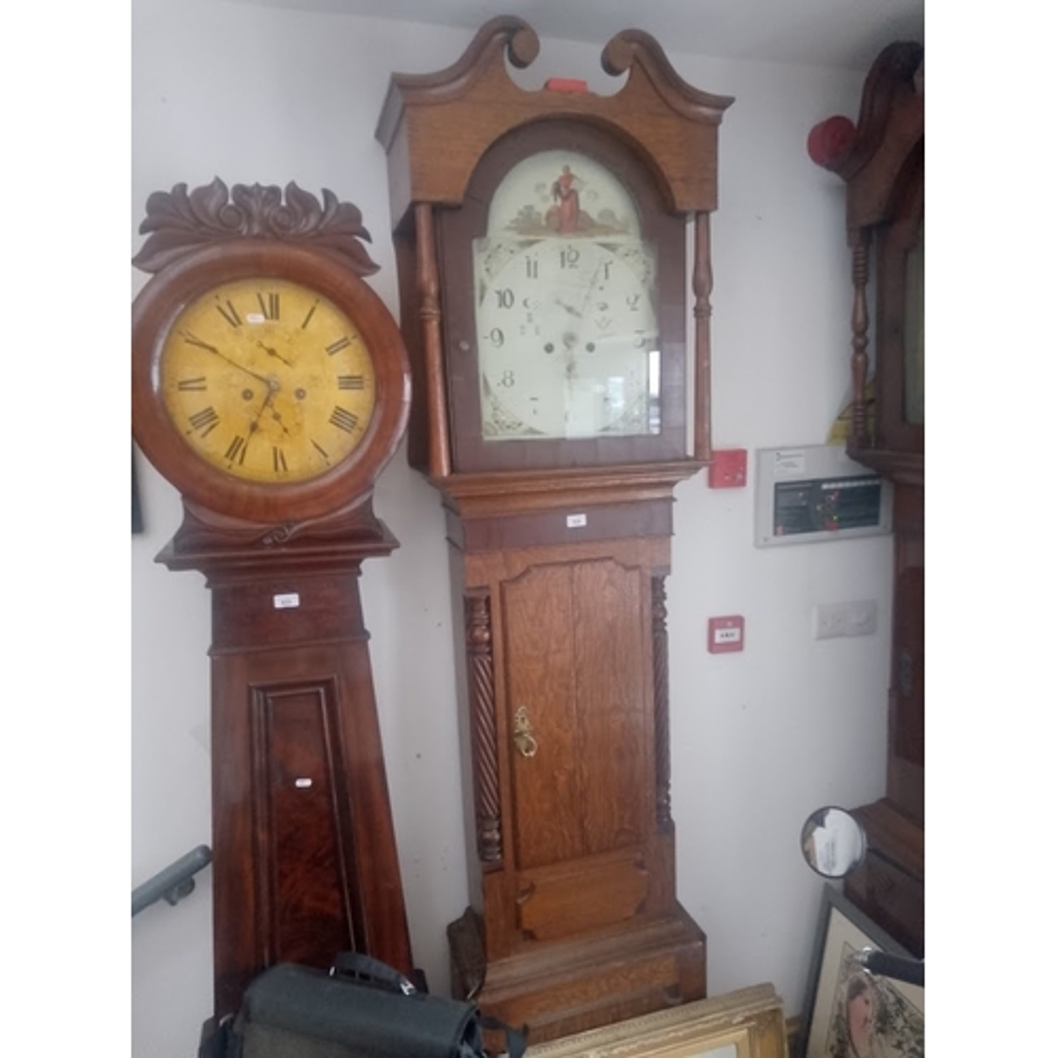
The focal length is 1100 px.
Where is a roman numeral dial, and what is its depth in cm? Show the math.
Location: (267, 381)
Edges: (170, 329), (365, 434)
Size in pixels = sqrt((365 - 170)^2 + (434 - 329)^2) = 221 px
True size: about 36.5 cm
Distance from the camera = focal length * true size / size in pixels = 1100 * 36.5 / 221 = 181.7 cm
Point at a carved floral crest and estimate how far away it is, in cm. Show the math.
Location: (250, 221)
Edges: (144, 221), (367, 229)
Size in pixels = sqrt((367 - 144)^2 + (229 - 221)^2) = 223 px
True size: about 35.8 cm
Distance from the camera = focal length * true size / size in pixels = 1100 * 35.8 / 223 = 176.6 cm
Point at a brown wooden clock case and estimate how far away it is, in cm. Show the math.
Location: (563, 500)
Edges: (513, 17), (580, 1025)
Size in pixels = sqrt((580 - 513)^2 + (1025 - 17)^2) = 1010 px
True size: about 187.9 cm
Distance from the camera = focal length * true size / size in pixels = 1100 * 187.9 / 1010 = 204.6 cm
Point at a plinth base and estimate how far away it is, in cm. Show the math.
Location: (582, 974)
Edges: (453, 984), (703, 965)
Size in pixels = sqrt((703 - 453)^2 + (984 - 965)^2) = 251 px
True size: about 48.7 cm
Distance from the camera = focal length * true size / size in pixels = 1100 * 48.7 / 251 = 213.4 cm
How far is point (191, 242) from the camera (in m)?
1.762
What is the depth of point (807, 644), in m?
2.641
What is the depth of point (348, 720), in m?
1.913
